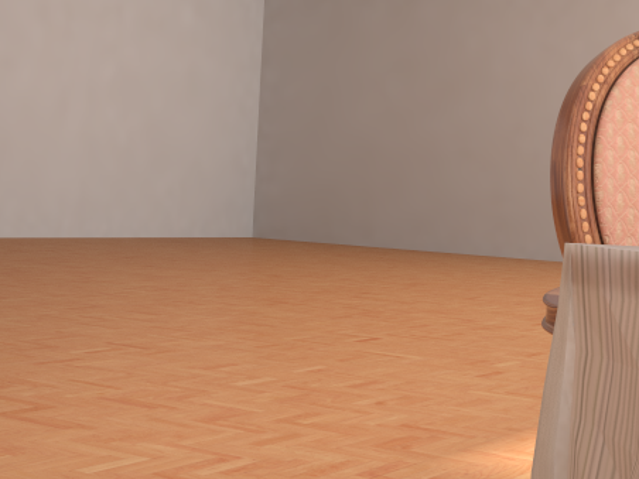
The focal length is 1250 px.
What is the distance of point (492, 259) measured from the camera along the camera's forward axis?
16.0 m

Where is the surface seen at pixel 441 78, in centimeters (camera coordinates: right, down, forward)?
(166, -221, 1726)

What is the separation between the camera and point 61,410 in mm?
3827

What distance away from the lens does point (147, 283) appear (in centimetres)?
896

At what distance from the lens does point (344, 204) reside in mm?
18051

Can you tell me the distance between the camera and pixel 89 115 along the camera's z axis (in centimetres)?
1555

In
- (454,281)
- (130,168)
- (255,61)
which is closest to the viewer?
(454,281)

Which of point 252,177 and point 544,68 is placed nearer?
point 544,68

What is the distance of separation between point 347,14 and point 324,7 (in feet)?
1.34

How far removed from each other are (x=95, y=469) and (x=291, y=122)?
15.6 m

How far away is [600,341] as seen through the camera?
34.3 inches

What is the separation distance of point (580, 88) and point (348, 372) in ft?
12.1

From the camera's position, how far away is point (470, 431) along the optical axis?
3.95m

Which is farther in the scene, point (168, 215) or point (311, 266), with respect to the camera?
point (168, 215)

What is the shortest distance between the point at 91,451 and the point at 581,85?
7.08 feet

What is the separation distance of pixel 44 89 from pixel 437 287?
6573 millimetres

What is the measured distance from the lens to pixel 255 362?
518cm

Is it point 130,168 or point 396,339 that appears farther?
point 130,168

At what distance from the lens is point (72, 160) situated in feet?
50.3

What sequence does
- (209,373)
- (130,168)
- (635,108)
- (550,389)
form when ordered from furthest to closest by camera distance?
(130,168) > (209,373) > (635,108) > (550,389)

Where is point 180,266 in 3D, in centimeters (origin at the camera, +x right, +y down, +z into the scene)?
(-123, 24, 1107)

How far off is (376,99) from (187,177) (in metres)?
2.90

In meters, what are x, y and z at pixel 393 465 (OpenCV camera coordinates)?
(0.19, 0.59, 3.38)
